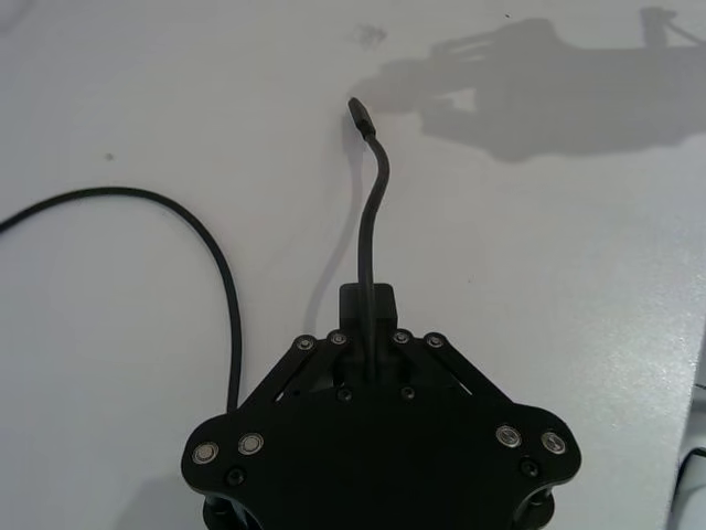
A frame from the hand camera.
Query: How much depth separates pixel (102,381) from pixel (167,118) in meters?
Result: 0.071
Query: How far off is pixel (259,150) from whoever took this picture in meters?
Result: 0.264
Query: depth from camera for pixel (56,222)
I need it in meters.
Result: 0.257
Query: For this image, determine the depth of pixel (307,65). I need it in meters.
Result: 0.291
